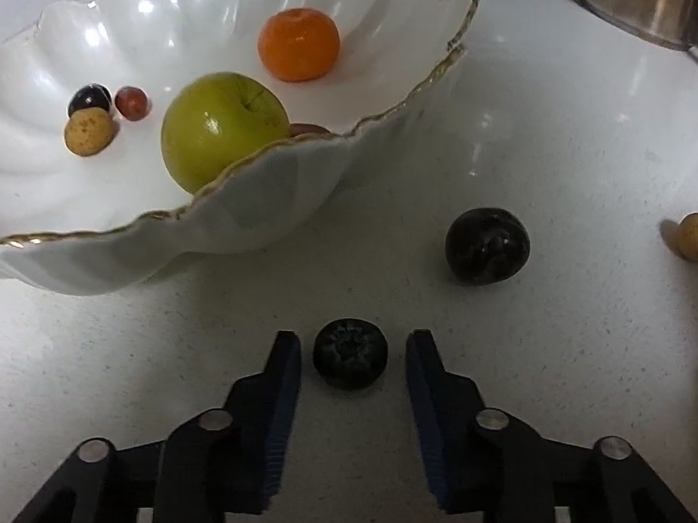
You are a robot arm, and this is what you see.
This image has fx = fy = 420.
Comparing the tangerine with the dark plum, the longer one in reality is the tangerine.
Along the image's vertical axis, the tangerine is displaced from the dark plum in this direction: up.
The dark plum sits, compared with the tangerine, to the right in the photo.
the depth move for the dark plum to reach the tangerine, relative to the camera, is farther
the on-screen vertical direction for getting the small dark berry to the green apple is up
